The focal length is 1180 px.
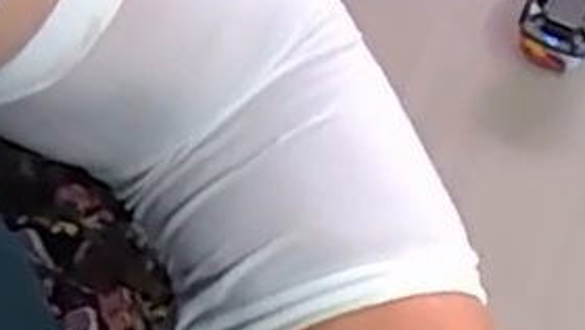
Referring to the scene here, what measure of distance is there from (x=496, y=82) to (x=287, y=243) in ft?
0.488

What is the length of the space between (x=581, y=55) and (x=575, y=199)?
0.175 ft

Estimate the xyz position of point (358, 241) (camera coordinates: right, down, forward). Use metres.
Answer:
(0.017, 0.020, 0.309)

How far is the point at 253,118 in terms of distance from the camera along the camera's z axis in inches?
12.77

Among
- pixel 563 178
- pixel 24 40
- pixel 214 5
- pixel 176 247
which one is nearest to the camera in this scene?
pixel 24 40

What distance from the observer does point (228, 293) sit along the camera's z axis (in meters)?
0.327

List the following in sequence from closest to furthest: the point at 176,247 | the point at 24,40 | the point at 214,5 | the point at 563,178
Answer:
the point at 24,40 → the point at 214,5 → the point at 176,247 → the point at 563,178

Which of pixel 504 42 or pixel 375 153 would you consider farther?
pixel 504 42

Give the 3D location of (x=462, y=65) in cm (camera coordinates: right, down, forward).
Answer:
(6.4, -3.7, 44.0)

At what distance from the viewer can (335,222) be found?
12.28 inches

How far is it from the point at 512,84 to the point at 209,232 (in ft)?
0.492

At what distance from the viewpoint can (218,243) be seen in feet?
1.079

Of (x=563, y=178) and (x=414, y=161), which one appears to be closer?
(x=414, y=161)

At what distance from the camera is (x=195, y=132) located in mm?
326

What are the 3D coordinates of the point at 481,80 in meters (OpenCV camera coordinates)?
(0.069, -0.031, 0.432)

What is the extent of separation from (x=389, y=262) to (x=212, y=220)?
5.4 cm

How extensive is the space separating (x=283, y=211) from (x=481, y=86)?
0.460 feet

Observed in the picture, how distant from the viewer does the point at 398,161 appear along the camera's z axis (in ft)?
1.072

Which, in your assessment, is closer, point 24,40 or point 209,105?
point 24,40

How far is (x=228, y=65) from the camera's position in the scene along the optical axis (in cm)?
31.3

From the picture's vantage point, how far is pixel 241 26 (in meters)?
0.317

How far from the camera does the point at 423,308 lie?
11.88 inches
